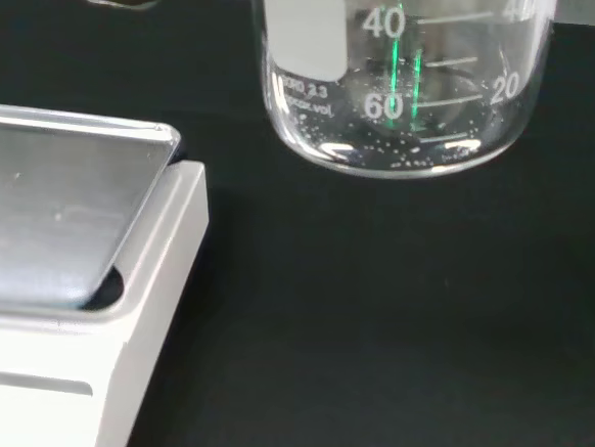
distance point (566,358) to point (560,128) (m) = 0.277
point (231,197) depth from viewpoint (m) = 0.479
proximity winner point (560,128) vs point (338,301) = point (338,301)
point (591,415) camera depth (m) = 0.337
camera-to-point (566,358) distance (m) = 0.366
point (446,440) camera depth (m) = 0.325
